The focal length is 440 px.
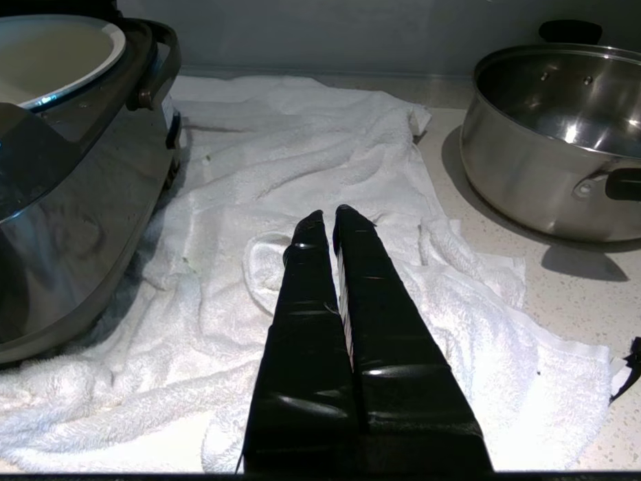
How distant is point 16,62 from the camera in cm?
43.4

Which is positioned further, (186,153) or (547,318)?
(186,153)

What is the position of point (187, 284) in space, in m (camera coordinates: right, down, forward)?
(-0.109, 0.036, 0.355)

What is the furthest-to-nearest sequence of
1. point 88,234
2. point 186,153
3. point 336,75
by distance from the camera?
point 336,75 → point 186,153 → point 88,234

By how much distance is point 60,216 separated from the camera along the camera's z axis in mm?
243

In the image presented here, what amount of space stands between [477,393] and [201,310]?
0.208 metres

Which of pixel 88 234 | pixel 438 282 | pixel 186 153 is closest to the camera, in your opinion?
pixel 88 234

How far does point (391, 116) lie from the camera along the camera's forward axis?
0.542 m

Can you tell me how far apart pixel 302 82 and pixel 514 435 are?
483 mm

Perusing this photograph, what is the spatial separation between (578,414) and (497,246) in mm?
157

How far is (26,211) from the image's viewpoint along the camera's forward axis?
22.1 cm

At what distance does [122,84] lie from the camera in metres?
0.300

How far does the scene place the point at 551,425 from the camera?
11.45 inches

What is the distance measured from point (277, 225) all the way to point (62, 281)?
7.71 inches

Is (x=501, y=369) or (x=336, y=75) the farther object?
(x=336, y=75)

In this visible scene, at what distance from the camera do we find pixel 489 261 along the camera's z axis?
391mm

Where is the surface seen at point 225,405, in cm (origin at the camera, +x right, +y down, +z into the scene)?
(-6.3, 10.9, 28.6)

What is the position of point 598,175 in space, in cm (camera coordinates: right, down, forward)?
(21.7, -5.1, 35.3)

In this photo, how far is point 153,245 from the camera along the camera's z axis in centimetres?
38.6

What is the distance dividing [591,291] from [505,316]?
3.72 inches

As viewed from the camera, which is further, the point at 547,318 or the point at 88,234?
the point at 547,318

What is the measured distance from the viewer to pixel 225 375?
29.8cm

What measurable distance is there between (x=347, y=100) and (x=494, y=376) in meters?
0.388
